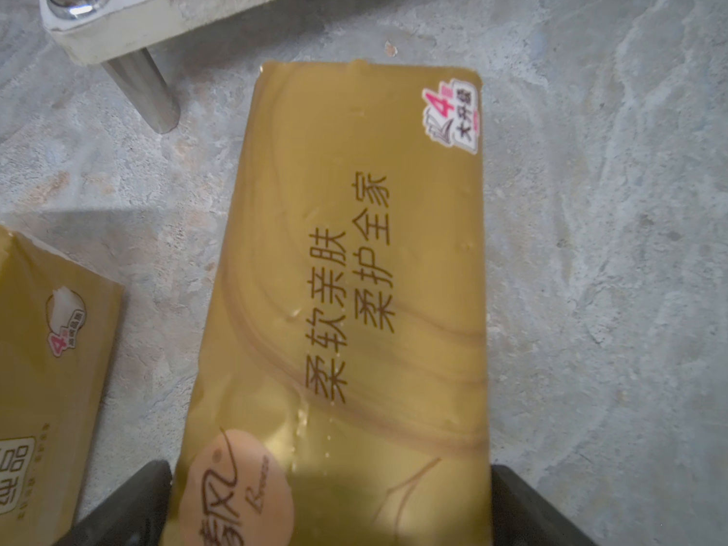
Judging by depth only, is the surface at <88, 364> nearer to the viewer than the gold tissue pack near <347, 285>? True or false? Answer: false
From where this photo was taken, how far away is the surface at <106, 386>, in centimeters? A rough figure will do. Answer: Maybe 15 cm.
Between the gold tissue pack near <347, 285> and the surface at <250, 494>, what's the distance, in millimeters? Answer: Approximately 52 mm.
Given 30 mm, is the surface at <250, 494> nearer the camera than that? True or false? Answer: false
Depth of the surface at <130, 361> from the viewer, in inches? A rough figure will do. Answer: 6 in, roughly.
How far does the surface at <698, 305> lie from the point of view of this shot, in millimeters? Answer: 168 mm or so.
